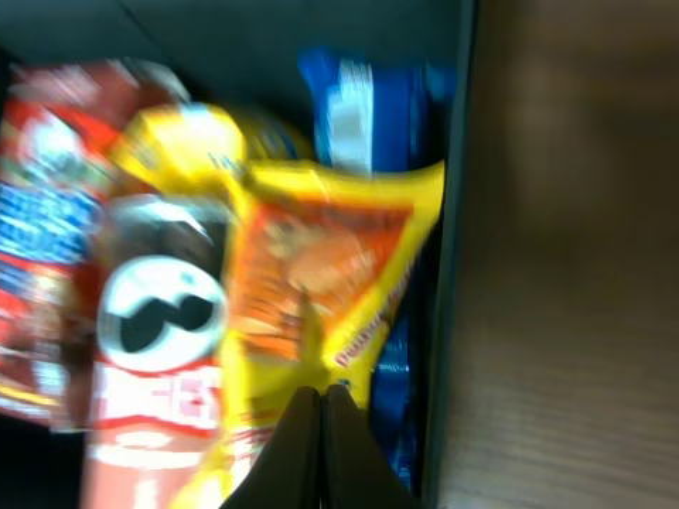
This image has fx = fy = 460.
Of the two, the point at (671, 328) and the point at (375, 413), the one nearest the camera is the point at (375, 413).
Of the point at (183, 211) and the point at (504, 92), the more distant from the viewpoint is the point at (504, 92).
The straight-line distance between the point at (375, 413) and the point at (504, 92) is 5.7 inches.
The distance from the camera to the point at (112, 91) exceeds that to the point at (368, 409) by 1.5 inches.
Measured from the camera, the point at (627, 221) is 7.1 inches away.
